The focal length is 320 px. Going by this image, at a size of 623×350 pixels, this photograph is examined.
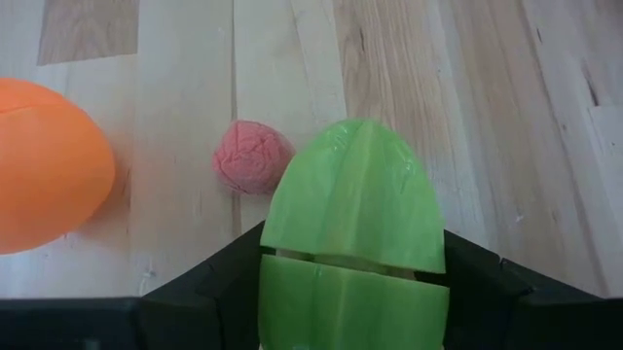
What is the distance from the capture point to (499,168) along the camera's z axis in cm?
11.3

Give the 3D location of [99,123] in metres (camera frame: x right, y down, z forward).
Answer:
(-0.087, -0.022, 0.128)

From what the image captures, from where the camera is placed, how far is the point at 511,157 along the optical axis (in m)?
0.114

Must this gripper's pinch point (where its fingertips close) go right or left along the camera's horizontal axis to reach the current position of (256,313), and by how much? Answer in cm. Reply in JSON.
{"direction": "left", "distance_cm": 2.5}

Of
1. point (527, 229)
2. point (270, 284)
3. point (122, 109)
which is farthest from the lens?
point (122, 109)

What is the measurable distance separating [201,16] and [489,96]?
123 millimetres

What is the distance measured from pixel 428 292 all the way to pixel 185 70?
122mm

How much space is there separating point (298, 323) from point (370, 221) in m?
0.029

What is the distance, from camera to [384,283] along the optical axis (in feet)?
0.235

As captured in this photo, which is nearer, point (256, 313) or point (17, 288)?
point (256, 313)

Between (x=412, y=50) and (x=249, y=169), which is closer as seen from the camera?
(x=249, y=169)

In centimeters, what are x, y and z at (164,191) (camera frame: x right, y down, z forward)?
(-5.6, 0.5, 12.0)

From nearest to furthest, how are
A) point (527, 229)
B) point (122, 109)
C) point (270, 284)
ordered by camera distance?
point (270, 284) < point (527, 229) < point (122, 109)

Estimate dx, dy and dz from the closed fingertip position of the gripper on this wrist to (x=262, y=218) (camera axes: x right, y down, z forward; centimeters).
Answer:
(-2.9, -0.4, 0.6)

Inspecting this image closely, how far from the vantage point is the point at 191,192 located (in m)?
0.119

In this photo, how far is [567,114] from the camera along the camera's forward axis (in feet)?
0.380

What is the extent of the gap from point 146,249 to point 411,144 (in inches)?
4.13

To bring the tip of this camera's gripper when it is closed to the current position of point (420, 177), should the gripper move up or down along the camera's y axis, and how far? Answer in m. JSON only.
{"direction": "up", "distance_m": 0.019}

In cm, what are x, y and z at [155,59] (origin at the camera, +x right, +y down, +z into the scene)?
(-6.7, -5.0, 13.3)

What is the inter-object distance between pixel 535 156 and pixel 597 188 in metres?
0.022

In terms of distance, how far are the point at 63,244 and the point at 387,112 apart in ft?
0.434

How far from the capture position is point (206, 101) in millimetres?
127

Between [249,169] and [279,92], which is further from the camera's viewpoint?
[279,92]

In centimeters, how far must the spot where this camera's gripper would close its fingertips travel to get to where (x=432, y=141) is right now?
4.7

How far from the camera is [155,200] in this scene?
0.391ft

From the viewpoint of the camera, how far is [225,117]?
125mm

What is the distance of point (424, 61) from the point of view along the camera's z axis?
12.4 centimetres
